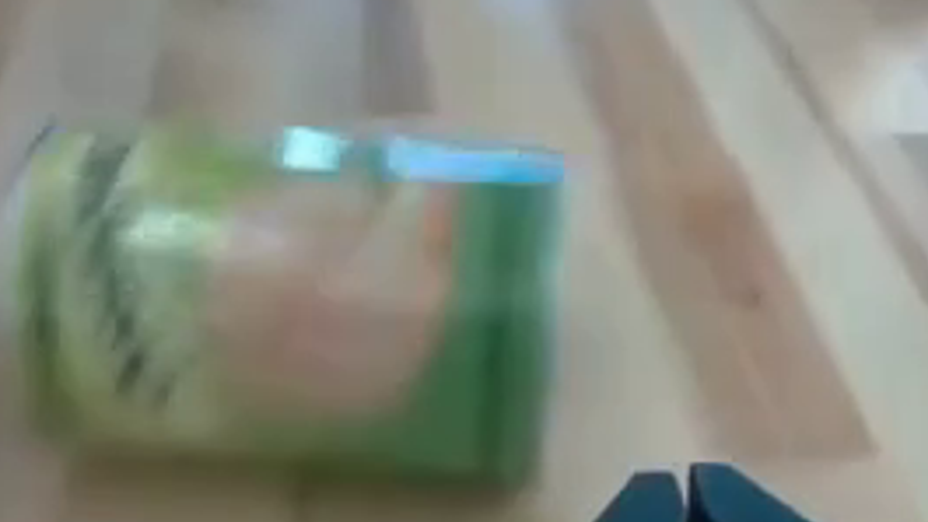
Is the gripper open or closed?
The gripper looks closed, with its dark tips almost touching.
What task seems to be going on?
Approaching a green packaged item
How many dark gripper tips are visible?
Two tips
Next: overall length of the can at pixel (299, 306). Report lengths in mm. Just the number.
103
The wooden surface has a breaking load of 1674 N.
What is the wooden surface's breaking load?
The wooden surface's breaking load is 1674 N.
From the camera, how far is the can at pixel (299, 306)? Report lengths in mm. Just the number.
208
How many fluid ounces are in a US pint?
16 fluid ounces
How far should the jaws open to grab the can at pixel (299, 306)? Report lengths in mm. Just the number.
67
